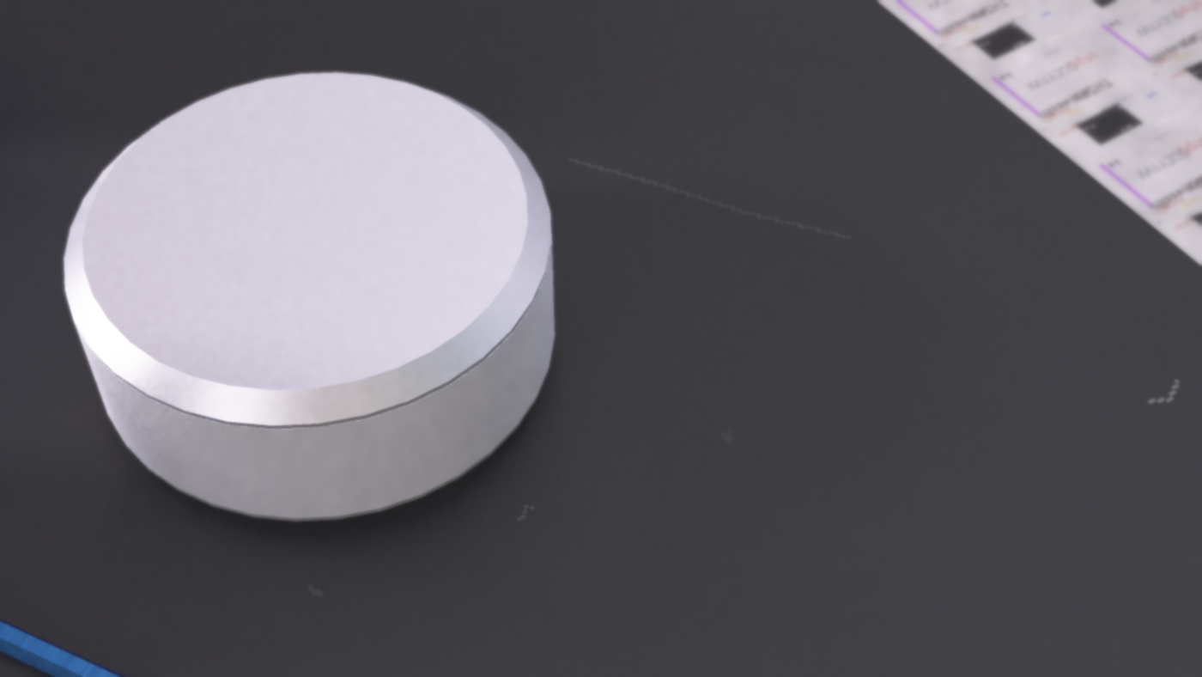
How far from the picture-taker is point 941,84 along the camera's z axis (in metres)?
0.364

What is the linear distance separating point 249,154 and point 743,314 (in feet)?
0.322

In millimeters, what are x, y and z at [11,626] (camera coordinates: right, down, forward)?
(-96, 47, 270)

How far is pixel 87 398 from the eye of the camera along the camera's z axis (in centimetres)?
30.6

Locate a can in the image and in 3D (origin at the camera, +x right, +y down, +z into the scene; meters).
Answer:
(315, 294), at (-0.048, -0.007, 0.276)

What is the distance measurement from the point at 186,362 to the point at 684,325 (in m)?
0.098

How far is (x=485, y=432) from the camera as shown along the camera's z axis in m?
0.287

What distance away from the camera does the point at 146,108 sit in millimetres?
358

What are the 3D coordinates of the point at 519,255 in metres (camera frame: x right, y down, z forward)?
(-0.014, -0.014, 0.282)

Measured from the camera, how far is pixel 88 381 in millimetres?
309

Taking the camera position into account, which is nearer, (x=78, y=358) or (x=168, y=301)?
(x=168, y=301)

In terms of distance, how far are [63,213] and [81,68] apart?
0.046 m

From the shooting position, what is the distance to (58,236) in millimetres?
333

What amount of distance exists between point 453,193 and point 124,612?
9.1 centimetres

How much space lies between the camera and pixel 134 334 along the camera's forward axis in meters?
0.270

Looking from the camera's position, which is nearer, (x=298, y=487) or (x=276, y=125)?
(x=298, y=487)

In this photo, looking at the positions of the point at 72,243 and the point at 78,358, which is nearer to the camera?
the point at 72,243

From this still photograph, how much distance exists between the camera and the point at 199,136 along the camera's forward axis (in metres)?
0.301
